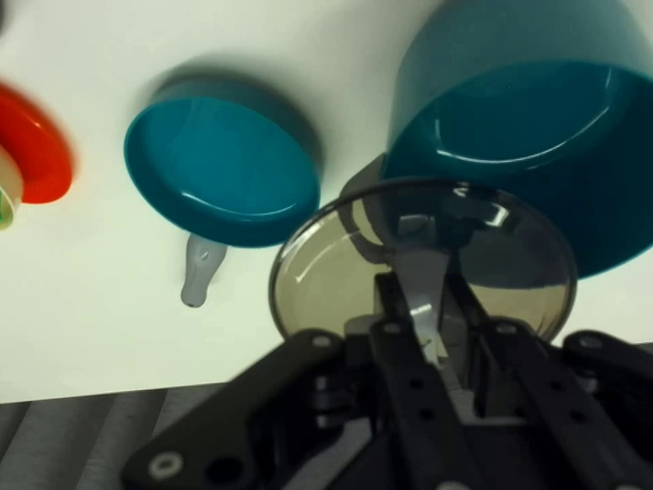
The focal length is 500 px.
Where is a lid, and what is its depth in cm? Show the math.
Position in the image: (405, 223)
Endpoints: (277, 256), (572, 261)
Apparent span = √((572 − 277)² + (261 − 256)²) = 295 px
Real span ≈ 10.1 cm
Depth = focal length × real span ÷ apparent span = 500 × 10.1 ÷ 295 = 17.1 cm
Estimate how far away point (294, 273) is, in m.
0.180
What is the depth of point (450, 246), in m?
0.169
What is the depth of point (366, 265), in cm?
17.6
